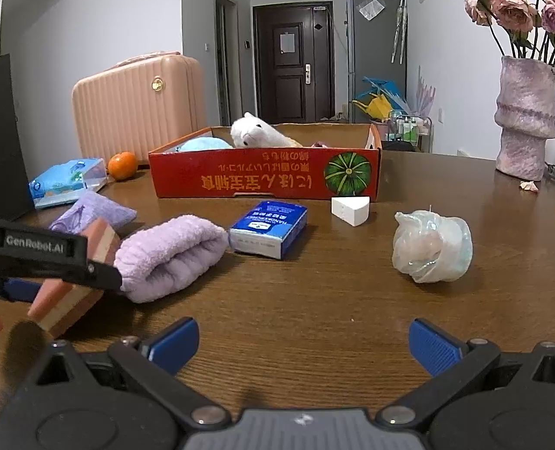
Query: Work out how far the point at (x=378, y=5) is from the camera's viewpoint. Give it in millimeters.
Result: 2378 mm
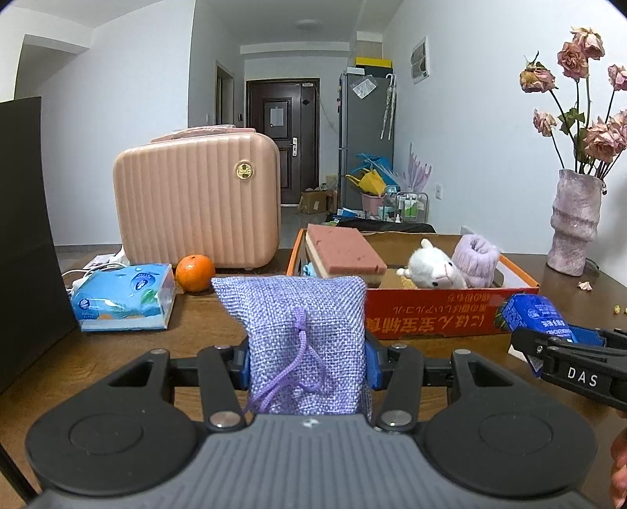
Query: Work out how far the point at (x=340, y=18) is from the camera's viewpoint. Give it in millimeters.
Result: 2665 mm
